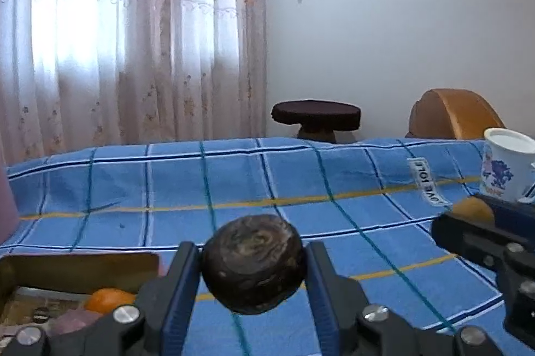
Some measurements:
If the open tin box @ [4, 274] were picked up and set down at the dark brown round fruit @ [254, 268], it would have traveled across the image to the right.
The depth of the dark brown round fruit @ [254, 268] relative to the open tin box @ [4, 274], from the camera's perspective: closer.
